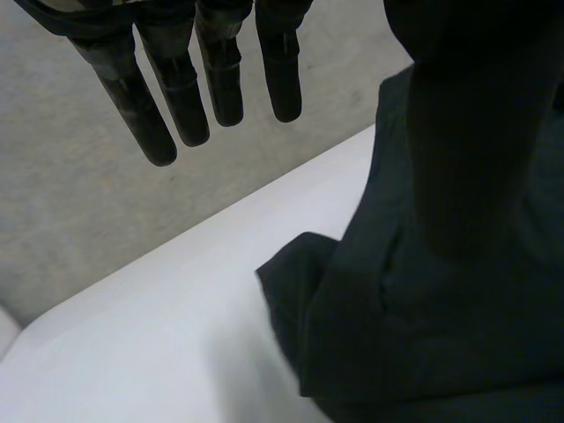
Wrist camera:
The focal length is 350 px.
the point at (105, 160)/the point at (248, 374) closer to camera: The point at (248, 374)
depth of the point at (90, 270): 629mm
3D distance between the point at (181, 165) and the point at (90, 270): 254mm
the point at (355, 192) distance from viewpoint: 527mm
